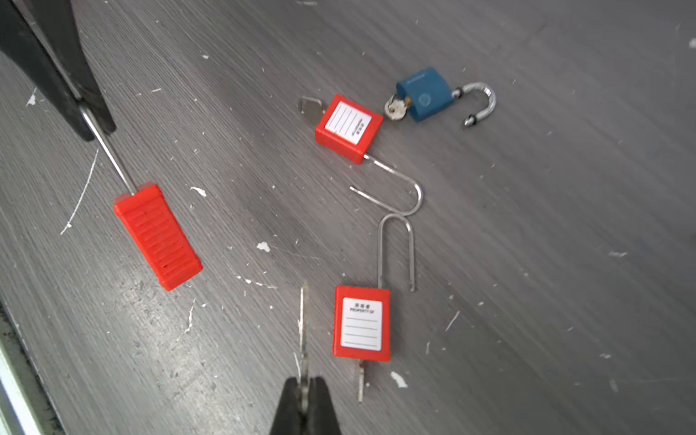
Prompt: Using depth, how far is point column 465, row 136 from point column 408, row 275? [mm] Roughly is fine. Number only.
Response: 127

Prompt: How much distance separates the camera from point column 465, row 136? [mm] Roughly is fine. Number only.
Response: 285

Prompt: What's the camera depth reading for point column 666, row 268? [mm] Roughly is fine. Number only.
Response: 266

Prompt: Is it point column 338, row 85 or point column 387, row 326 that's closer to the camera?
Response: point column 387, row 326

Prompt: Quick one: depth of point column 667, row 369? [mm] Roughly is fine. Number only.
Response: 246

Prompt: Along the viewing direction, how far away is point column 408, row 275? [mm] Roughly is fine. Number only.
Response: 248

Prompt: What is the distance between point column 539, row 256 and point column 666, row 268, measured point to point? [mm] Roughly is fine. Number only.
Response: 89

